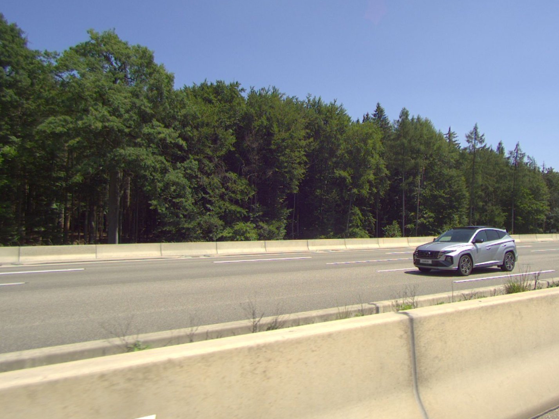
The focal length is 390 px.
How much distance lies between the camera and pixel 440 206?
7504 cm

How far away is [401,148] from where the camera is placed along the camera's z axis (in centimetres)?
7073

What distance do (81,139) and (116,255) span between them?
51.1 ft

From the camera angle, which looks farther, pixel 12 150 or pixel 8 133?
pixel 8 133

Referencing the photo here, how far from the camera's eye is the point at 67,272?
1464 centimetres

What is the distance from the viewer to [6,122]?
3894 cm

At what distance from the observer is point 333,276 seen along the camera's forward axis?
12.8 metres

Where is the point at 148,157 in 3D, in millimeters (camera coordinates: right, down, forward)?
(-12490, -4793, 37065)

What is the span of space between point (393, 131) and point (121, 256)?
60.2 m

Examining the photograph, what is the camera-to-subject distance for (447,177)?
7412 cm

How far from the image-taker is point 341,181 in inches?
2617

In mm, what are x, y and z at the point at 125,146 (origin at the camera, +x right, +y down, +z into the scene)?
(-13818, -5488, 35016)

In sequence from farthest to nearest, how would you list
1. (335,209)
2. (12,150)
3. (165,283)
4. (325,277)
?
(335,209) > (12,150) > (325,277) > (165,283)

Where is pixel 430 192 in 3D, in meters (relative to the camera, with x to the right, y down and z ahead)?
(30.01, -3.36, 76.24)

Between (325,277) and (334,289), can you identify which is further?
(325,277)

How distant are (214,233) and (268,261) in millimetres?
32194

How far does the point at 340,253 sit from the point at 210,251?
8.21 m

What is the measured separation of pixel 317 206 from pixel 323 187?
10.4 feet

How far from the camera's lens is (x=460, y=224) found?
7327 cm

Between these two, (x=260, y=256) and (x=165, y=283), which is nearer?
(x=165, y=283)

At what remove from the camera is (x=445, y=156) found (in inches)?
2953

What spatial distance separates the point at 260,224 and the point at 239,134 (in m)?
14.1

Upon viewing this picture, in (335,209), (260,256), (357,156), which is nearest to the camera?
(260,256)
